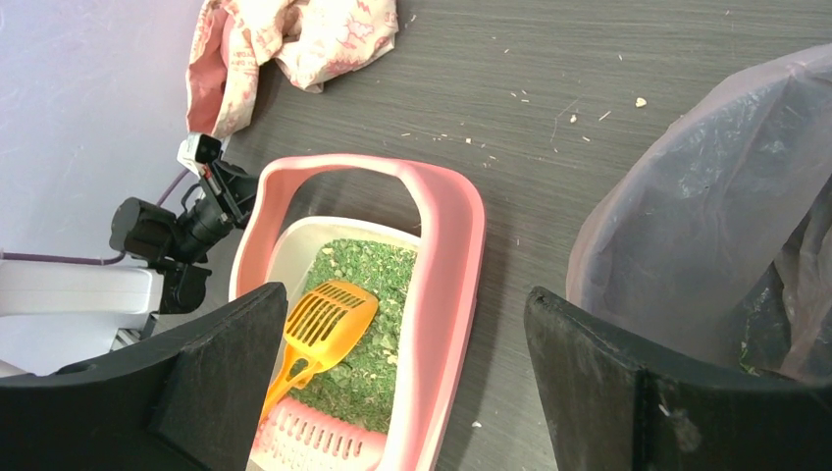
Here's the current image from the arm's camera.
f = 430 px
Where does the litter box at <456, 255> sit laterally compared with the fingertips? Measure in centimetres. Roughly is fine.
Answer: The left/right displacement of the litter box at <456, 255> relative to the tool tip is 5 cm to the right.
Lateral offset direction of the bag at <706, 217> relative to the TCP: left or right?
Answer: From the hand's current position, the bag at <706, 217> is to the right.
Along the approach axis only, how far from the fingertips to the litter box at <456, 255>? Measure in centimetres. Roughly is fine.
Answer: The axial distance from the jaws to the litter box at <456, 255> is 17 cm.
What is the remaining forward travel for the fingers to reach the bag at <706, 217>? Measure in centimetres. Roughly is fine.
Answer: Only counting the approach direction, the bag at <706, 217> is forward of the fingertip plane by 6 cm.
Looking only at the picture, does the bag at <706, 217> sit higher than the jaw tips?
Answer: Yes.
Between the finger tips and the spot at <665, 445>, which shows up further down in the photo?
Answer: The spot at <665, 445> is further down in the photo.
